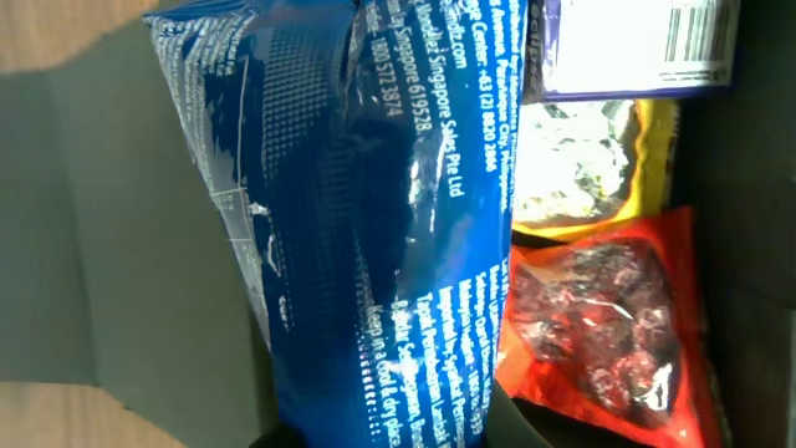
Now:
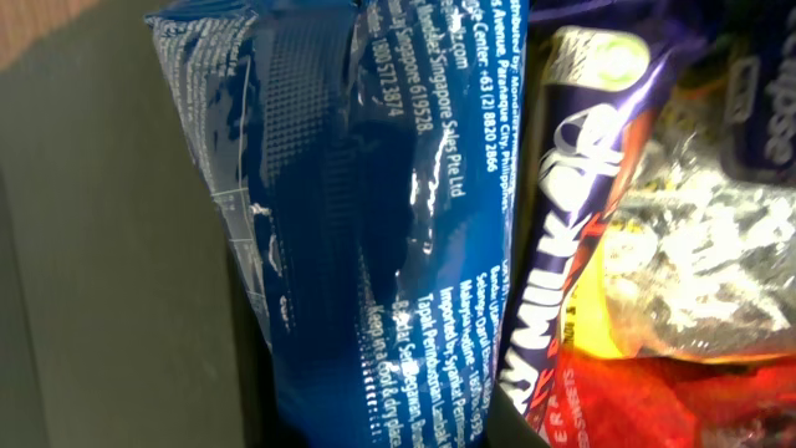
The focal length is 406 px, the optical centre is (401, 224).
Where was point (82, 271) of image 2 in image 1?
[118, 211]
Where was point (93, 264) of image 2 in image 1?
[127, 204]
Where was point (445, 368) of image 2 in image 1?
moved
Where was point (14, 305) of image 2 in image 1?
[65, 240]
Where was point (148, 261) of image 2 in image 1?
[168, 200]
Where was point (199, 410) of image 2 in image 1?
[206, 312]
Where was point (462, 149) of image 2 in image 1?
moved
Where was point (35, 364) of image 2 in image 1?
[81, 285]
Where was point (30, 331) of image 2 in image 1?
[77, 260]
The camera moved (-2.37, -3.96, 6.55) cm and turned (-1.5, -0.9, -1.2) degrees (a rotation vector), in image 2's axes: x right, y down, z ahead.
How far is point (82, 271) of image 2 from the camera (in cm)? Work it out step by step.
Same point in image 1: (118, 211)
Lens distortion: small
With the camera's turn undone = (118, 211) rotated by (1.5, 0.9, 1.2) degrees = (127, 195)
Disparity in y = 195 − 271 = -76 px
Pixels from centre = 195 − 224 = -29 px
Depth = (focal length × move down − pixels from centre × move ahead) ÷ disparity = (406 × (-3.96) − (-29) × 6.55) ÷ (-76) = (-1607.76 − (-189.95)) ÷ (-76) = -1417.81 ÷ (-76) = 18.7 cm
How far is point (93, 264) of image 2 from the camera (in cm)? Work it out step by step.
Same point in image 1: (127, 204)
Lens distortion: small
With the camera's turn undone = (127, 204) rotated by (1.5, 0.9, 1.2) degrees = (136, 188)
Disparity in y = 188 − 264 = -76 px
Pixels from centre = 188 − 224 = -36 px
Depth = (focal length × move down − pixels from centre × move ahead) ÷ disparity = (406 × (-3.96) − (-36) × 6.55) ÷ (-76) = (-1607.76 − (-235.8)) ÷ (-76) = -1371.96 ÷ (-76) = 18.1 cm
